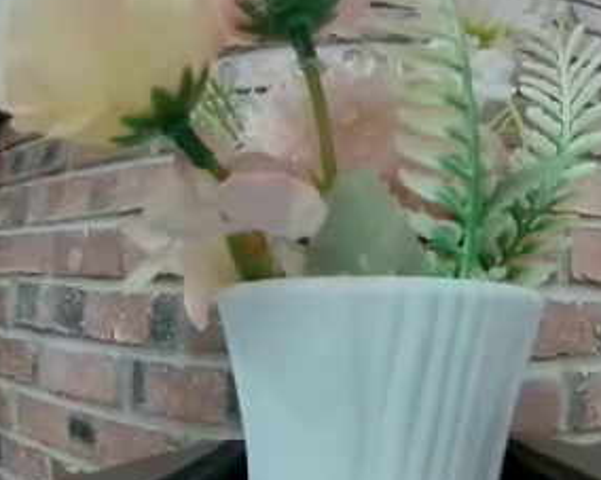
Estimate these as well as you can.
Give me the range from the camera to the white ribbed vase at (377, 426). 4.7 cm
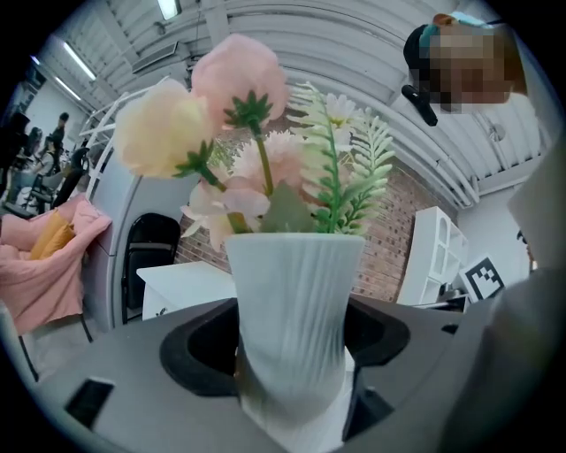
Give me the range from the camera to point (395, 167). 118.5 cm
